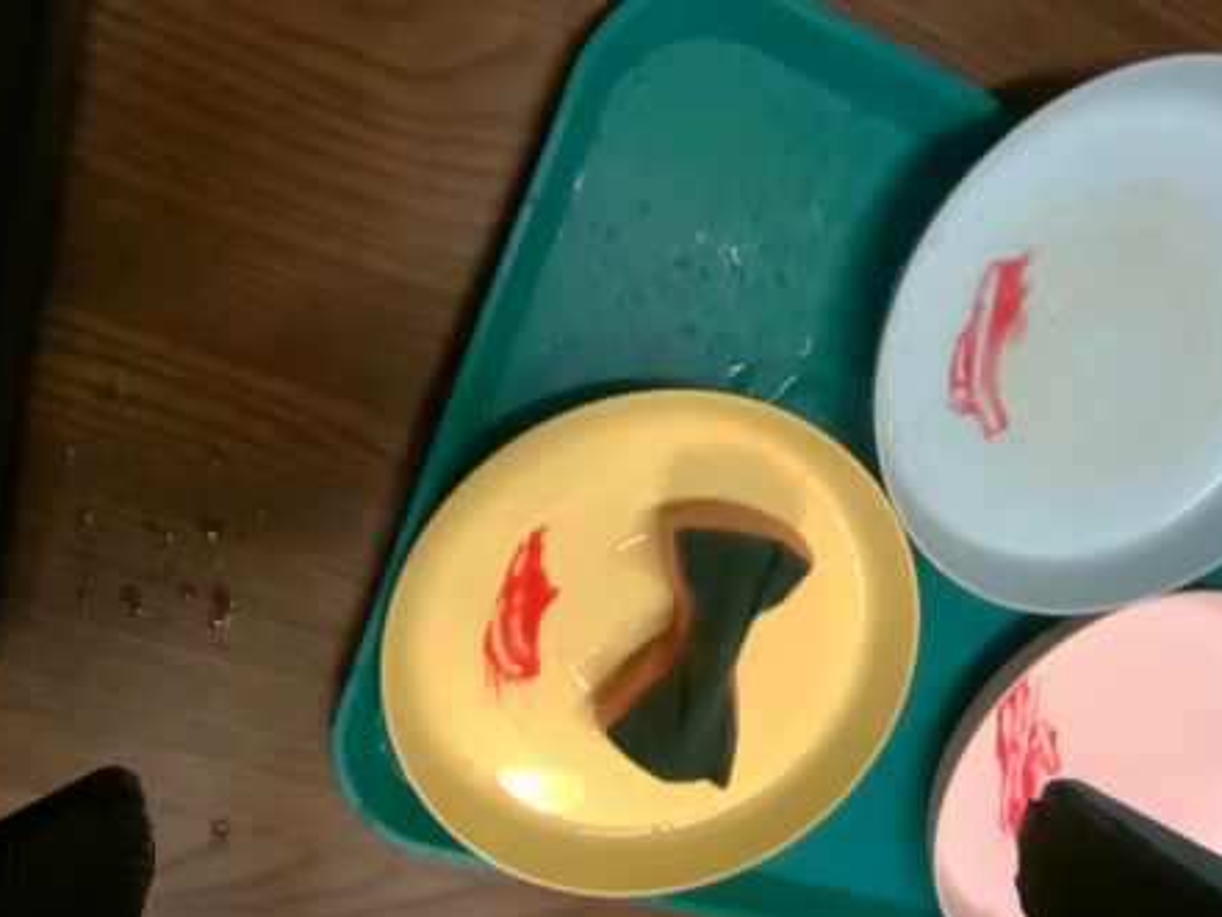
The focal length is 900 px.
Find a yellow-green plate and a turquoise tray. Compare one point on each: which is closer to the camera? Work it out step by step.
Yellow-green plate: pixel (519, 774), depth: about 32.6 cm
Turquoise tray: pixel (766, 142), depth: about 28.4 cm
Comparison: 28.4 < 32.6
Answer: turquoise tray
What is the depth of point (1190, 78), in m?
0.268
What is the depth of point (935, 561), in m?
0.313
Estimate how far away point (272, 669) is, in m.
0.302
